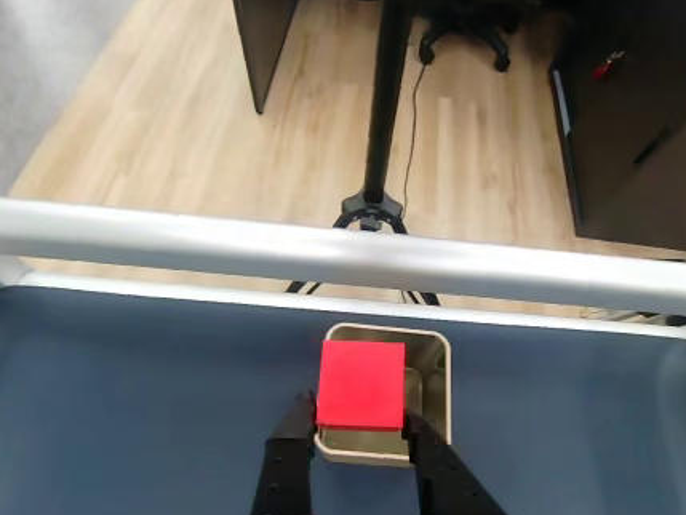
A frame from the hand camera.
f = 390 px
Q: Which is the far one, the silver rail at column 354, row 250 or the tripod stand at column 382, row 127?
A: the tripod stand
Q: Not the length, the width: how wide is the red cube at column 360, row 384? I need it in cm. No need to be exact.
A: ~3 centimetres
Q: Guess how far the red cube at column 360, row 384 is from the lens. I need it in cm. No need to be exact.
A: ~15 centimetres
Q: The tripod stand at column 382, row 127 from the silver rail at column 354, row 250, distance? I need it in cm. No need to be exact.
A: ~26 centimetres
